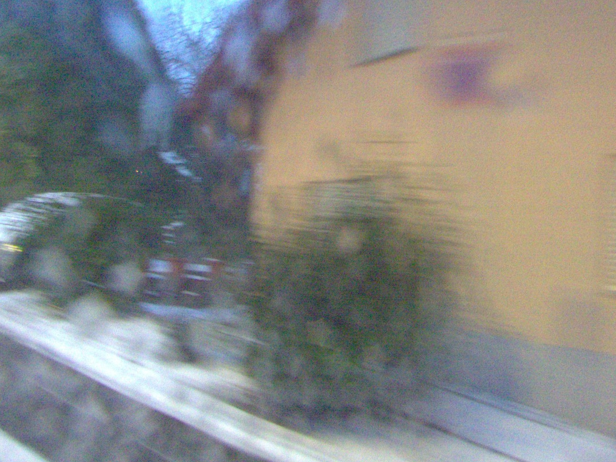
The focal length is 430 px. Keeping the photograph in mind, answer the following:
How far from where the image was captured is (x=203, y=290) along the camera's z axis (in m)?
9.00

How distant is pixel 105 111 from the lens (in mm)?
10791

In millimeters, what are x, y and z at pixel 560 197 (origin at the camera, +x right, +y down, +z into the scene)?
(2465, -311, 4380)

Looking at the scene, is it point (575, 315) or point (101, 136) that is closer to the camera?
point (575, 315)

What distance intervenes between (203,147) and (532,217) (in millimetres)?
11862

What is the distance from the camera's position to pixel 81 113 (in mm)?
10501

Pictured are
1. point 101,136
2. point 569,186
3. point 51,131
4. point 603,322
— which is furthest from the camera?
point 101,136

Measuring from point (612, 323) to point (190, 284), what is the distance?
7.08m

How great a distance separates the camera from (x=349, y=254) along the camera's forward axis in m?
3.14

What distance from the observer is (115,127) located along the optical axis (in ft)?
36.9

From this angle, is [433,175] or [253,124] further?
[253,124]

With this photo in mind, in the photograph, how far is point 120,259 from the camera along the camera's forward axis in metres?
5.94

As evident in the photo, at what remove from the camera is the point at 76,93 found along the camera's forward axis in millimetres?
10293

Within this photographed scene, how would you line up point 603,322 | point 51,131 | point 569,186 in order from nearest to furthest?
point 603,322, point 569,186, point 51,131

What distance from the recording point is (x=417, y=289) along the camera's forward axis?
2795 mm

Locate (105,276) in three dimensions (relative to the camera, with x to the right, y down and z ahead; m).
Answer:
(-2.69, 0.58, 5.65)

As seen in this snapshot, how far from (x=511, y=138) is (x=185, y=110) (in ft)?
15.9

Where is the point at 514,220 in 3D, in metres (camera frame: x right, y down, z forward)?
(2.14, -0.10, 4.62)

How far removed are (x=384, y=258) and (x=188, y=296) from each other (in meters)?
6.61

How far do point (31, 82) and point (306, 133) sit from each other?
7.55 m

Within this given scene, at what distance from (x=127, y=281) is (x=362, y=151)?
11.9 feet

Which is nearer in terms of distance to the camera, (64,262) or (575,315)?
(575,315)

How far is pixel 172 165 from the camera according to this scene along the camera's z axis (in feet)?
40.9
